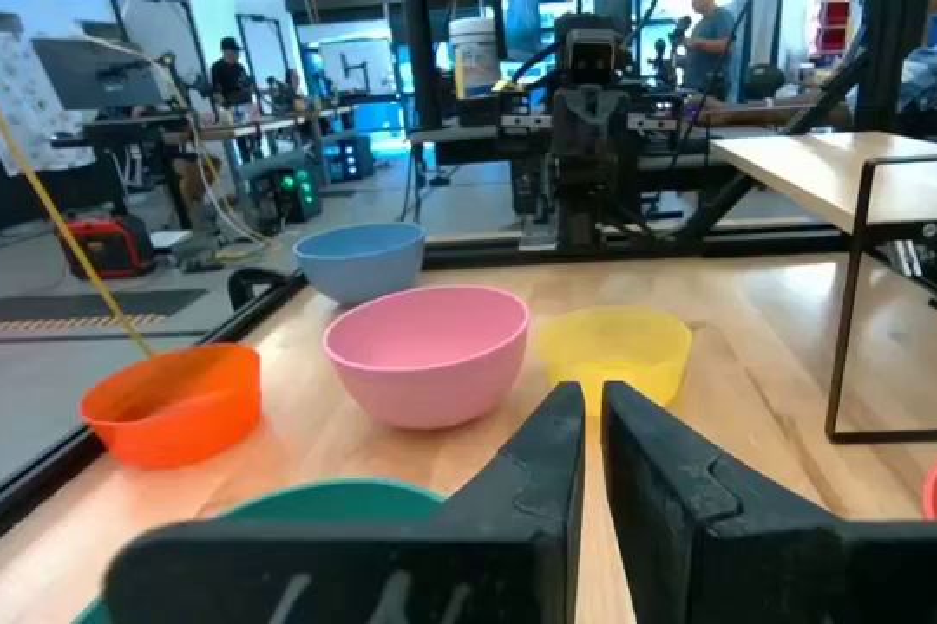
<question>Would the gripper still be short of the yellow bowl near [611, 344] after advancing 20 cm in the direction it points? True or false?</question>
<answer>true</answer>
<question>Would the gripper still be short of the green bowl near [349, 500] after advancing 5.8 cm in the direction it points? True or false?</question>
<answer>true</answer>
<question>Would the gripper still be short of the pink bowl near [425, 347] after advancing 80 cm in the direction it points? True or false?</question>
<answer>false</answer>
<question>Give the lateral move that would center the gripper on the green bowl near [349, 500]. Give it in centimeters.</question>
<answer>left by 9.7 cm</answer>
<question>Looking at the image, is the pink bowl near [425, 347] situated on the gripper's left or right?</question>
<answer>left</answer>
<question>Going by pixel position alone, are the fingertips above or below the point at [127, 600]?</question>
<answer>above</answer>
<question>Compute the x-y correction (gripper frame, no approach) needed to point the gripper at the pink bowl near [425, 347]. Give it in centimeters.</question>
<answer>left by 11.0 cm, down by 12.8 cm</answer>
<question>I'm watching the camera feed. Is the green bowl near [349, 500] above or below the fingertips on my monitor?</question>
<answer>below</answer>
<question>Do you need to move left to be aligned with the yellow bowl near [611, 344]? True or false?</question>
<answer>false</answer>
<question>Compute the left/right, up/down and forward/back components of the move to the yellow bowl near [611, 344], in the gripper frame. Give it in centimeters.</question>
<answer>right by 4.6 cm, down by 12.9 cm, forward by 34.9 cm</answer>
